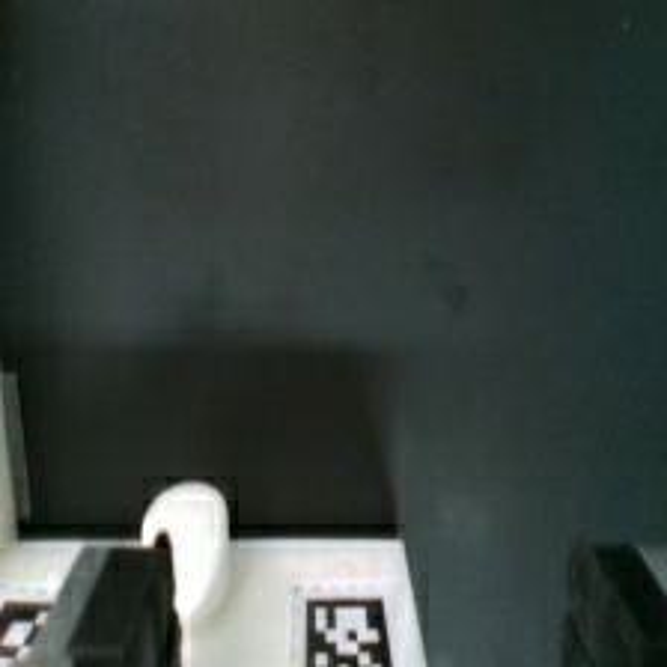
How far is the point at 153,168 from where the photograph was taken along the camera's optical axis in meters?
0.12

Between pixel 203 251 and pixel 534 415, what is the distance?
0.320 ft

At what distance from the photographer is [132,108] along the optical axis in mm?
120

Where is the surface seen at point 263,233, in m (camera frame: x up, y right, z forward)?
(0.014, -0.020, 0.126)

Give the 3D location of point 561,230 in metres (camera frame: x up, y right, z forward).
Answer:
(0.015, 0.061, 0.130)

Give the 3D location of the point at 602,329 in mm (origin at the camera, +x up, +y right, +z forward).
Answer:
(0, 75, 134)

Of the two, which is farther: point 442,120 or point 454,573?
point 454,573

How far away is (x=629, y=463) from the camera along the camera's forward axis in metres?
0.14

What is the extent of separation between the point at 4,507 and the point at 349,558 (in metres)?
0.10

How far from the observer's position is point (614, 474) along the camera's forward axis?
0.14 metres

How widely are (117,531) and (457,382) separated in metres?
0.10

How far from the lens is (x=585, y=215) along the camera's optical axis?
12.9 cm

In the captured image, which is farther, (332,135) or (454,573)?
(454,573)

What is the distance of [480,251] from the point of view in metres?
0.13

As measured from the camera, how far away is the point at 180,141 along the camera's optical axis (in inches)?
4.80

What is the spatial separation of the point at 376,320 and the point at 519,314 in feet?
0.13

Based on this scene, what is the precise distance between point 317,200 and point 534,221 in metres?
0.06

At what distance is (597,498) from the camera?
14.3 cm

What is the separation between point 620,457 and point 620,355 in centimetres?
1.8

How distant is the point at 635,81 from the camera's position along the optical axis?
0.12 m
